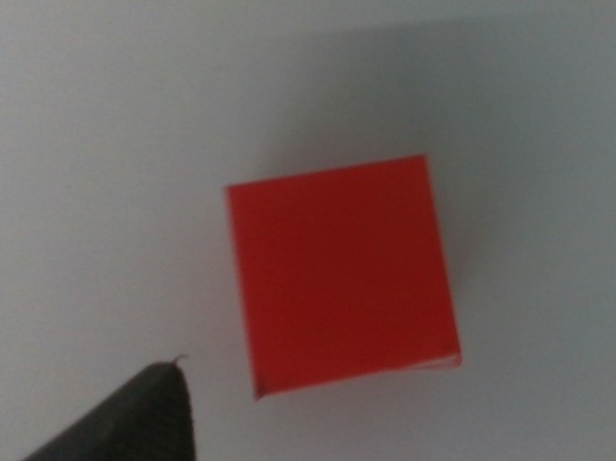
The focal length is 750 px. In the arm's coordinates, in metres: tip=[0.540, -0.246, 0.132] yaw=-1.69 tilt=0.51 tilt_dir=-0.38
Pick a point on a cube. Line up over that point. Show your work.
Cube: pixel (343, 277)
Spot straight below the gripper: (386, 368)
Error right in the image ~ -0.010 m
Error up in the image ~ 0.022 m
Image right, in the arm's axes = (cos(yaw), sin(yaw)) = (cos(-1.69), sin(-1.69)) = (-0.119, -0.993)
Image up, in the arm's axes = (-sin(yaw), cos(yaw)) = (0.993, -0.119)
Move = error right * image right + error up * image up = -0.010 * (-0.119, -0.993) + 0.022 * (0.993, -0.119) = (0.023, 0.007) m
Goal = tip + move = (0.540, -0.246) + (0.023, 0.007) = (0.563, -0.239) m
Length of the move = sqrt(0.023**2 + 0.007**2) = 0.024 m
Already lined up (within 0.02 m)? 0.024 >= 0.02, so no
